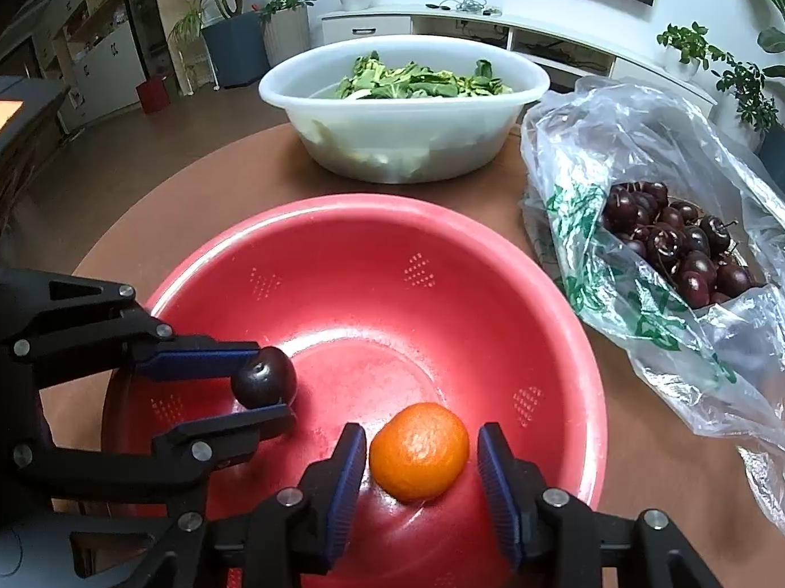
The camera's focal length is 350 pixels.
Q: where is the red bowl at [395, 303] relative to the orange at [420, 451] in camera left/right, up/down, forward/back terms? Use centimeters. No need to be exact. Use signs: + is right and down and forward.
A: -1, -6, 6
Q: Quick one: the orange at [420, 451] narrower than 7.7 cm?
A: Yep.
